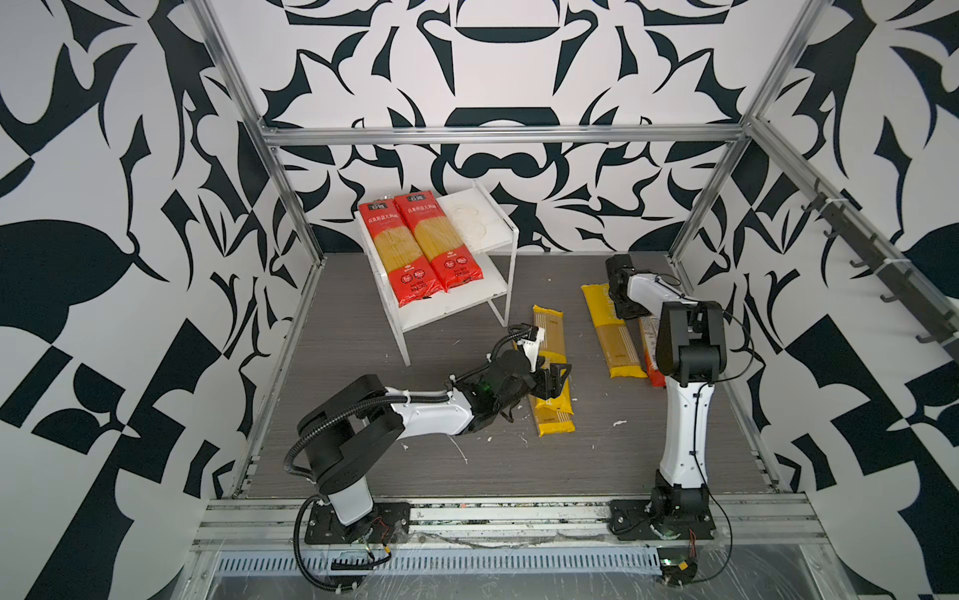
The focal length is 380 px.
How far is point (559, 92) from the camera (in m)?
0.897
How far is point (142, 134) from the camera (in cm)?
63.3
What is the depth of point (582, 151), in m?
1.027
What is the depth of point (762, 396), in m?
0.917
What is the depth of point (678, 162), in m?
1.052
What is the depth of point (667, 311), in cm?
63.5
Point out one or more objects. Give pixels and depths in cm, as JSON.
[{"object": "aluminium base rail", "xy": [225, 523], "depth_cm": 76.5}, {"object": "white slotted cable duct", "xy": [597, 560], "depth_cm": 71.8}, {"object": "aluminium cage frame", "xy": [930, 293], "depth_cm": 56.0}, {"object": "white two-tier shelf", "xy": [490, 232], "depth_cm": 81.6}]
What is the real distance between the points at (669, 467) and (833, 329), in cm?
41.3
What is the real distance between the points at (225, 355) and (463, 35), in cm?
87.0
